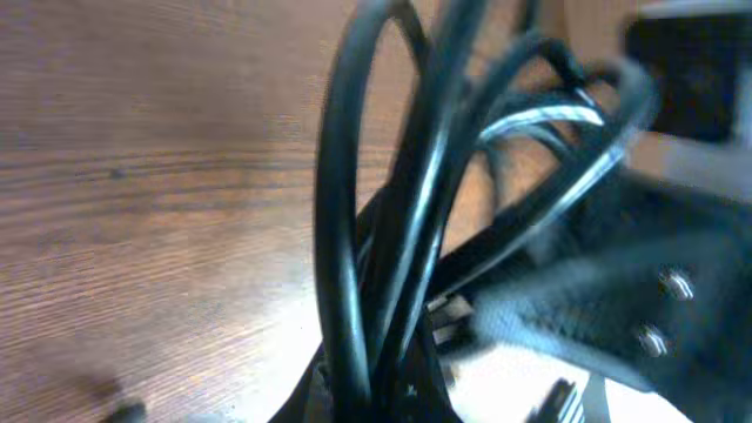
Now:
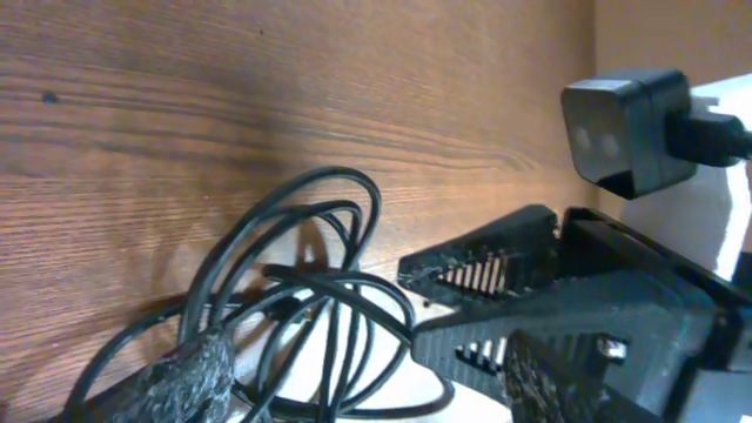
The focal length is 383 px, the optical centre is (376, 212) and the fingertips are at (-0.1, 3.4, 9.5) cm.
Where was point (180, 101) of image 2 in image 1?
[215, 158]
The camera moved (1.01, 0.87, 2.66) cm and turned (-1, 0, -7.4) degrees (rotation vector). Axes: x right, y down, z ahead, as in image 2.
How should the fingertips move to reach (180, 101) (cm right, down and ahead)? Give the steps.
In image 1: (215, 158)
Lens distortion: small
Without the rotation = (215, 158) rotated by (1, 0, 7.4) degrees = (223, 131)
Disparity in x = 223 − 180 = 43 px
Pixels from centre = 223 − 376 = -153 px
Depth = (focal length × move right − pixels from centre × move ahead) / disparity = (383 × 1.01 − (-153) × 2.66) / 43 = (386.83 − (-406.98)) / 43 = 793.81 / 43 = 18.5 cm
Right of the camera = (x − centre x) × depth / focal length = (180 − 376) × 18.5 / 383 = -9.5 cm
Down from the camera = (y − centre y) × depth / focal length = (101 − 212) × 18.5 / 383 = -5.4 cm
From the fingertips = (right, down, depth) − fingertips = (-9.5, -5.4, 18.5) − (-0.1, 3.4, 9.5) = (-9.4, -8.8, 9.0) cm
Is that point where the fingertips would close? no
